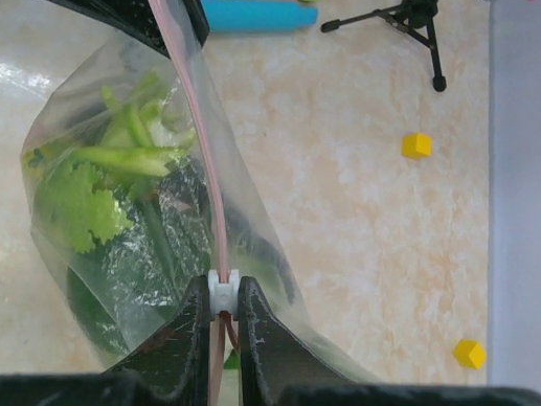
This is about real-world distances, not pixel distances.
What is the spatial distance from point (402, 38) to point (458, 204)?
23.6 cm

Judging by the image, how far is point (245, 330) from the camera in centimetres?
9.6

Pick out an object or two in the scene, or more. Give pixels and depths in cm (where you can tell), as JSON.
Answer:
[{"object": "small white slider", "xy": [223, 282], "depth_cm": 13.1}, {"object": "blue cylinder", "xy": [258, 14], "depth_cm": 48.3}, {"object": "food", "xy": [80, 194], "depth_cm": 15.7}, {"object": "pink zipper", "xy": [200, 127]}]

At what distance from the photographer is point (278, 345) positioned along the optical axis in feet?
0.287

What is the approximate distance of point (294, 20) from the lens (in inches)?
20.12

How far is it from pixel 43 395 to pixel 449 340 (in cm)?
63.2

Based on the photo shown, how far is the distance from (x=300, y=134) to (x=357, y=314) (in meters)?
0.216

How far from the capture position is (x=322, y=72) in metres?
0.550

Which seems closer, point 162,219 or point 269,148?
point 162,219

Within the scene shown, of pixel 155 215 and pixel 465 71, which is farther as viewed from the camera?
pixel 465 71

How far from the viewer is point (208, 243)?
14.5 centimetres

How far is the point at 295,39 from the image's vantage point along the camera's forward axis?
1.763 feet

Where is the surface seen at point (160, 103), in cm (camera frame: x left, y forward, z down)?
(3.8, 15.6, -3.4)

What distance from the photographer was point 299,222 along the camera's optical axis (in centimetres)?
50.4

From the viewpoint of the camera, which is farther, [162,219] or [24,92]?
[24,92]

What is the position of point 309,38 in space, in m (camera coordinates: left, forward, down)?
(-0.045, 0.547, -0.194)

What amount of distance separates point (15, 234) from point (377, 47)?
0.478 metres

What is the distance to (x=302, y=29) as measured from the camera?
0.544 metres
